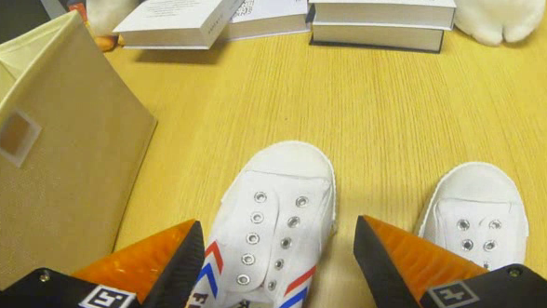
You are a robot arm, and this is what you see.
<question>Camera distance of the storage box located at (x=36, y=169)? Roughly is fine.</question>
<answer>approximately 0.18 m</answer>
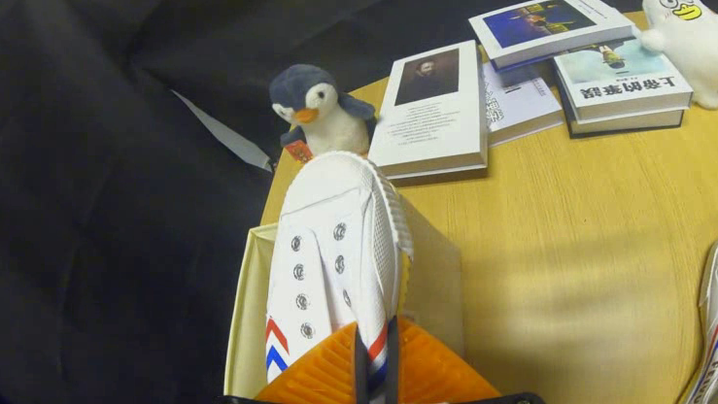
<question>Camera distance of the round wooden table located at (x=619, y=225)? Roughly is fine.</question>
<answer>approximately 0.26 m</answer>
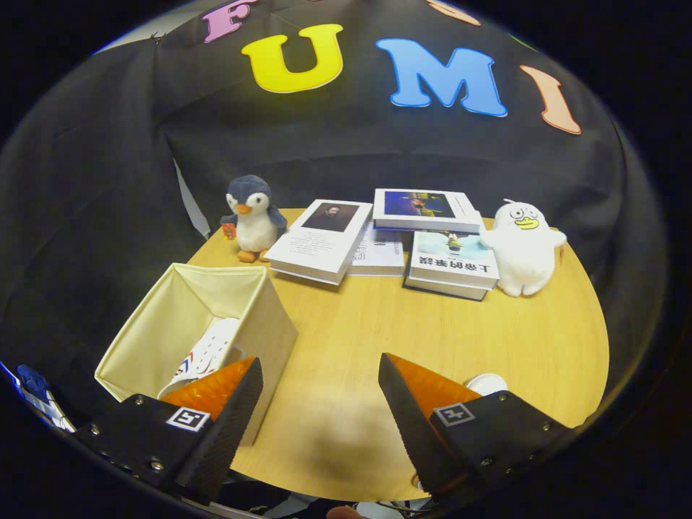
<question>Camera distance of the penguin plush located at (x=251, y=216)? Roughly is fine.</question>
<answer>approximately 0.49 m</answer>
